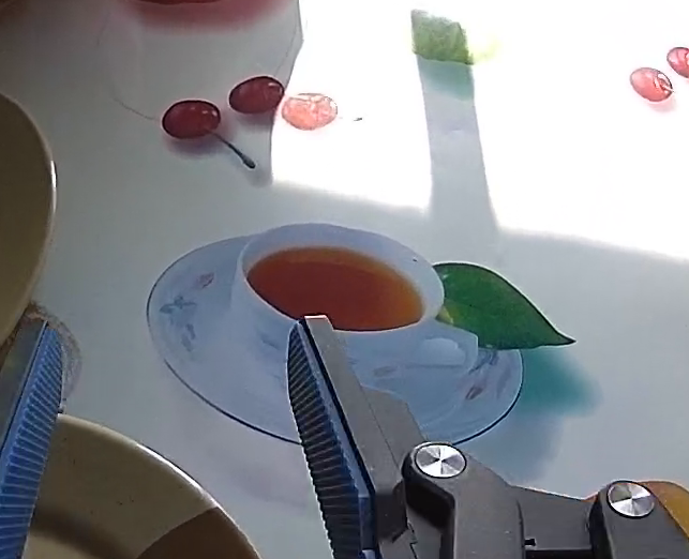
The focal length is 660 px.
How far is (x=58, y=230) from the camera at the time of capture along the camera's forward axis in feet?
0.668

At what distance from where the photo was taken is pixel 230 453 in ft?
0.568

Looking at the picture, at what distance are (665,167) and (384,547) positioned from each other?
0.186m

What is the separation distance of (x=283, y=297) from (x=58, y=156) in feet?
0.327

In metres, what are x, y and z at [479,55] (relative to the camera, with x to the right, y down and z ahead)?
(0.053, -0.080, 0.233)

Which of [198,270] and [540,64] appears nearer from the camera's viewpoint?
[198,270]

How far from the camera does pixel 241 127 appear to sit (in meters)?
0.221

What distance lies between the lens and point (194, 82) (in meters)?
0.231

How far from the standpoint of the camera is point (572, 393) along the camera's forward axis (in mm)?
178

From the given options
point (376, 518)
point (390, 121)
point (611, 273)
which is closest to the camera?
point (376, 518)

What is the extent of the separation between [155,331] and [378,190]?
0.082 metres

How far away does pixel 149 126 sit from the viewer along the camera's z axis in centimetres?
22.2

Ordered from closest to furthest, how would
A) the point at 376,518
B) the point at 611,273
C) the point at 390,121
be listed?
the point at 376,518 < the point at 611,273 < the point at 390,121

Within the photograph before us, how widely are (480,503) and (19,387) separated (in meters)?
0.067

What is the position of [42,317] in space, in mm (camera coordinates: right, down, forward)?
(-93, 14, 189)

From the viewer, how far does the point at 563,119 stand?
21.9cm

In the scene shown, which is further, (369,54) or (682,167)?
(369,54)

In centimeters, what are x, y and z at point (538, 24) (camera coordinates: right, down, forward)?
(8.1, -9.5, 24.0)

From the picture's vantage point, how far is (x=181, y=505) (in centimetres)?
14.4

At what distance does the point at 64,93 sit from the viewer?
0.230m

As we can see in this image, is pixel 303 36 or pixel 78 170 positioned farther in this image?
pixel 303 36

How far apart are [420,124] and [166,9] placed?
119mm
